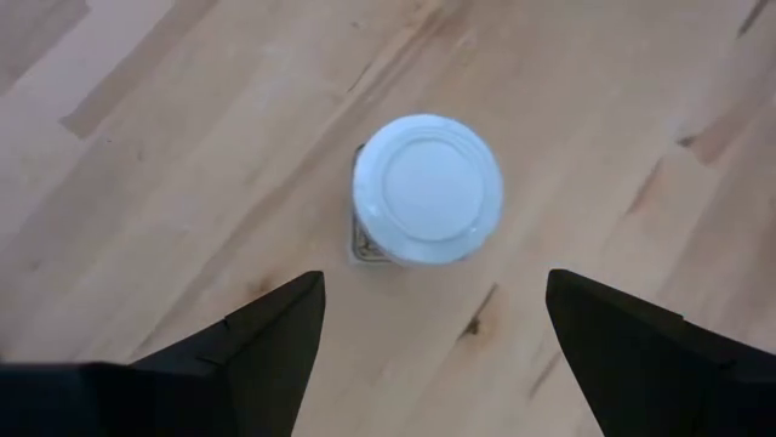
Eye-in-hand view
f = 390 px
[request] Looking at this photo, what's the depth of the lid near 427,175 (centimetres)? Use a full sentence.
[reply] The lid near 427,175 appears at a camera distance of 13.2cm.
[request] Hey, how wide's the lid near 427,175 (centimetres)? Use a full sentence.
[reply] The lid near 427,175 has a width of 5.0cm.
